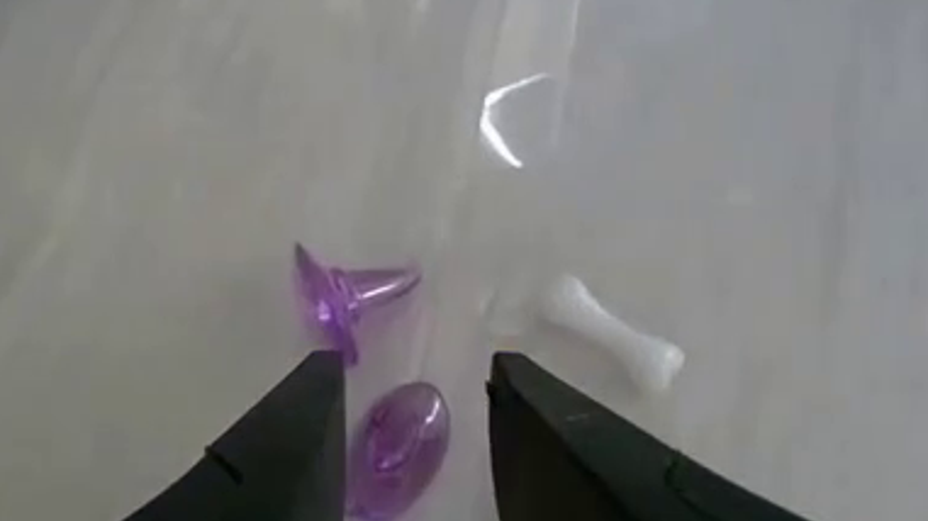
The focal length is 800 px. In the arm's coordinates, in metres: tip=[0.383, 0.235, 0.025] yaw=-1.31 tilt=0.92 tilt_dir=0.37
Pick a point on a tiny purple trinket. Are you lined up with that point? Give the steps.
Tiny purple trinket: pixel (403, 434)
Where the gripper would land if lowered vertically: (444, 452)
Error right in the picture ≈ -0.007 m
Error up in the picture ≈ 0.003 m
Picture right, in the arm's axes = (cos(yaw), sin(yaw)) = (cos(-1.31), sin(-1.31)) = (0.258, -0.966)
Picture up, in the arm's axes = (-sin(yaw), cos(yaw)) = (0.966, 0.258)
Move = error right × picture right + error up × picture up = -0.007 × (0.258, -0.966) + 0.003 × (0.966, 0.258) = (0.001, 0.008) m
Goal = tip + move = (0.383, 0.235) + (0.001, 0.008) = (0.384, 0.243) m
Distance to move = √(0.001² + 0.008²) = 0.008 m
Lined up (within 0.02 m)? 0.008 < 0.02, so yes
